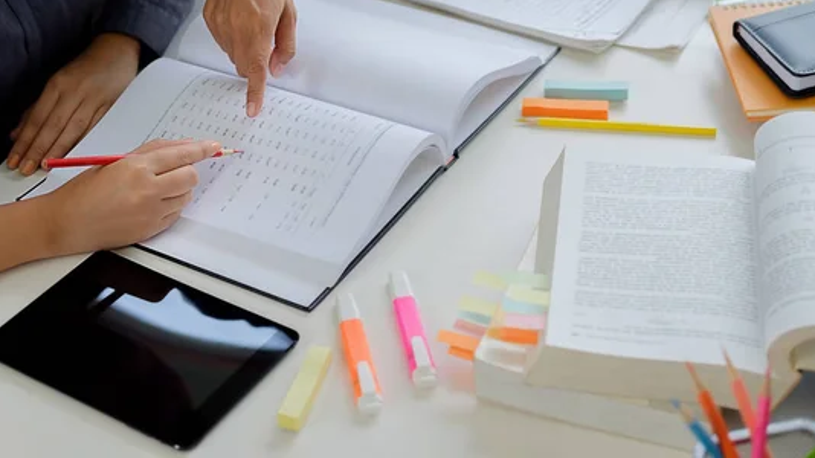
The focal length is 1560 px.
The distance separating the black tablet located at [142, 347] and the open notebook located at [315, 136] is roughly 0.25 m.
